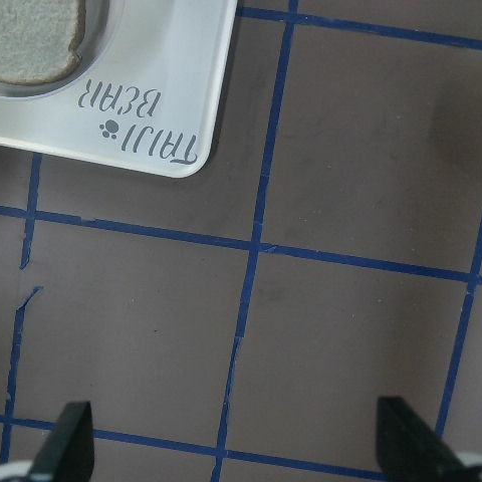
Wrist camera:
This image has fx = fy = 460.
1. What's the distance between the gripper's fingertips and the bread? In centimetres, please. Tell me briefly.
Distance from the fingertips to the bread: 36.7cm.
